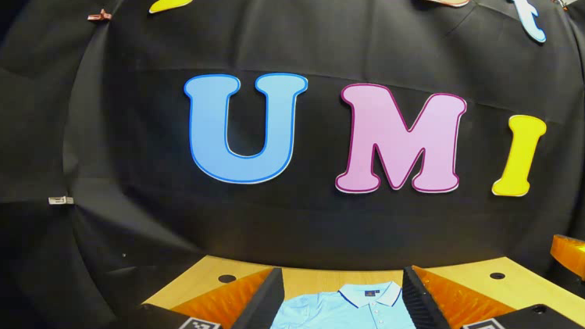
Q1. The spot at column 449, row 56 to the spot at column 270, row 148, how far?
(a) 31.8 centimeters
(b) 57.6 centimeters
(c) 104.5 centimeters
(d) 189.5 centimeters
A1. (b) 57.6 centimeters

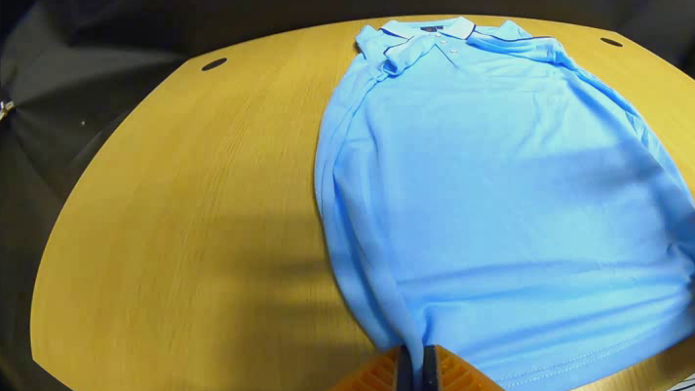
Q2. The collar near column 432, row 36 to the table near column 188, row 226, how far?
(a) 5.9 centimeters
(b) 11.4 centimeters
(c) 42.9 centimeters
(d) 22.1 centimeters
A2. (c) 42.9 centimeters

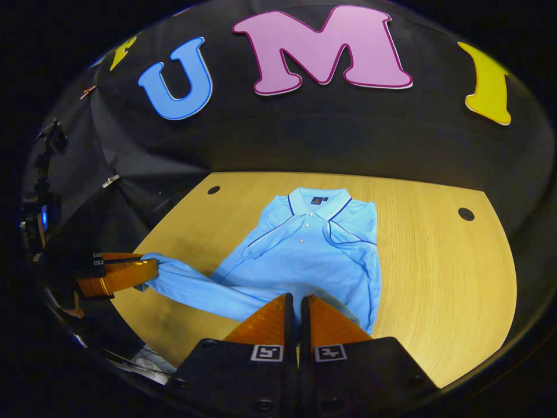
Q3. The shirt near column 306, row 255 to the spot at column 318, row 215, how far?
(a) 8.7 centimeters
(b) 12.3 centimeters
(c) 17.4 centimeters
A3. (b) 12.3 centimeters

